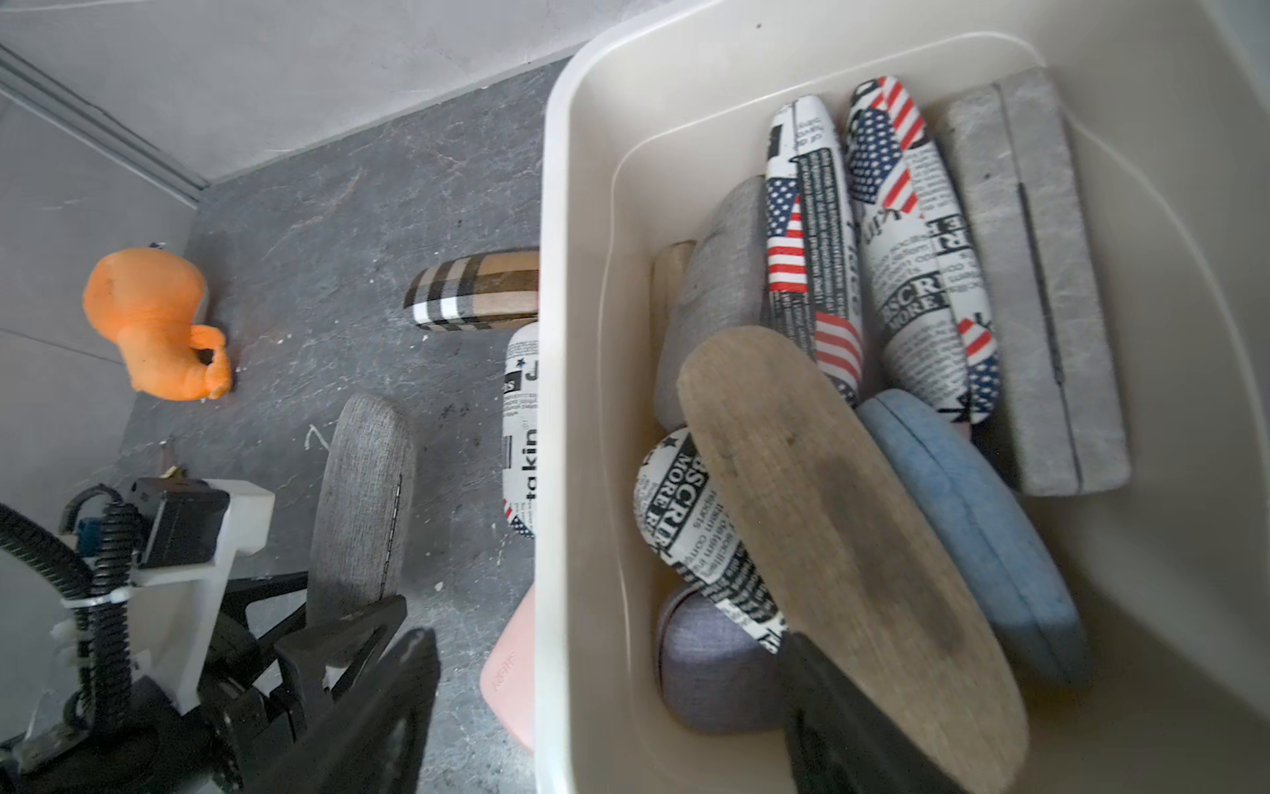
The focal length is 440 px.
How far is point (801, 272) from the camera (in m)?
0.202
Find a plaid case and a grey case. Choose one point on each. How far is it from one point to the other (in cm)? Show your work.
Plaid case: pixel (473, 293), depth: about 38.3 cm
Grey case: pixel (1052, 439), depth: about 17.6 cm
Gap across the image: about 31.0 cm
Depth gap = 38.3 - 17.6 = 20.7 cm
Total distance = sqrt(gap across the image^2 + depth gap^2) = sqrt(31.0^2 + 20.7^2) = 37.3 cm
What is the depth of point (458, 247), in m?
0.459
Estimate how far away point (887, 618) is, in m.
0.134
